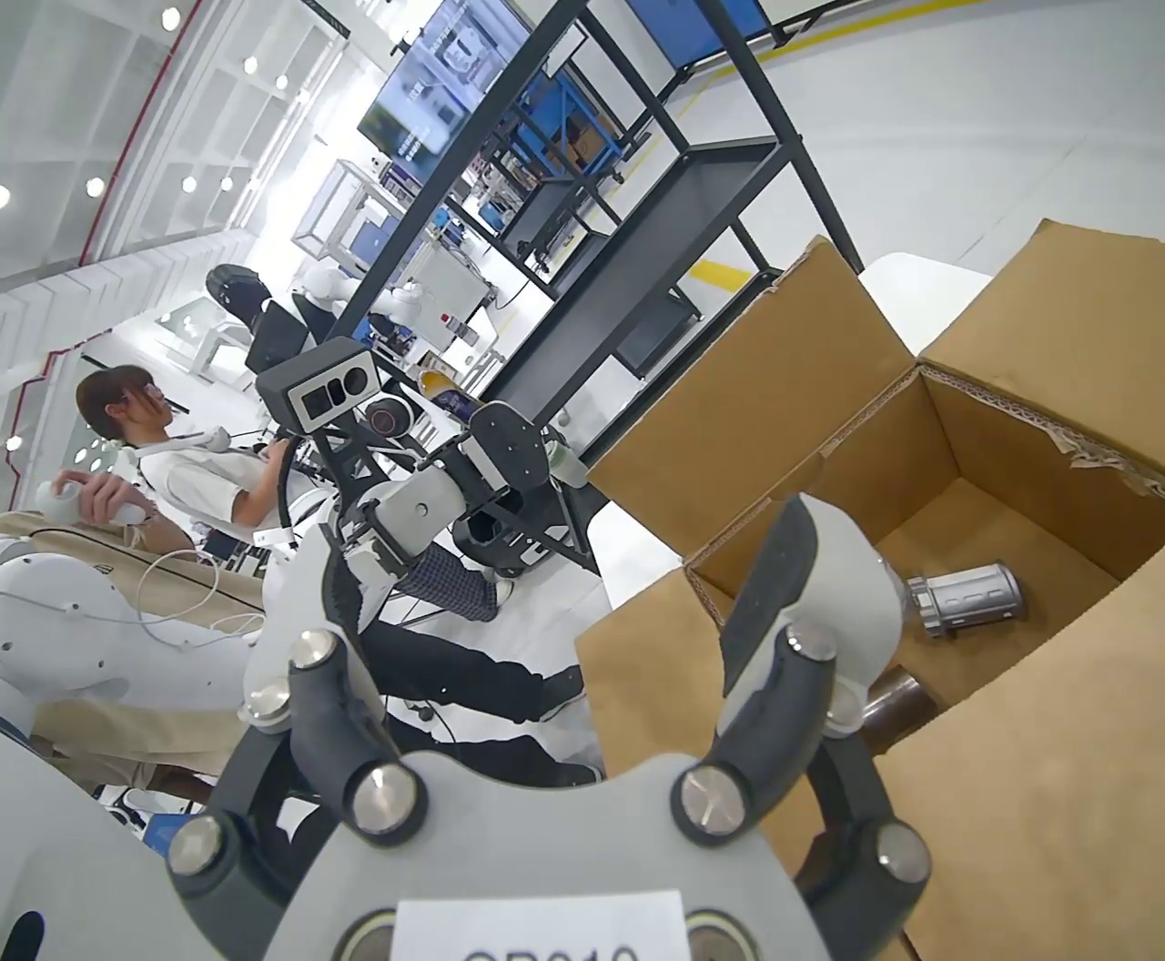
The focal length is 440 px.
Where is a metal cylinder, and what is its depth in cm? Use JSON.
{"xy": [980, 595], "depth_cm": 30.2}
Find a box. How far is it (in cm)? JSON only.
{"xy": [1017, 445], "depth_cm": 26.6}
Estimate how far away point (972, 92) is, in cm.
129.8
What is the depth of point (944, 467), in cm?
36.7
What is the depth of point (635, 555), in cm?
63.8
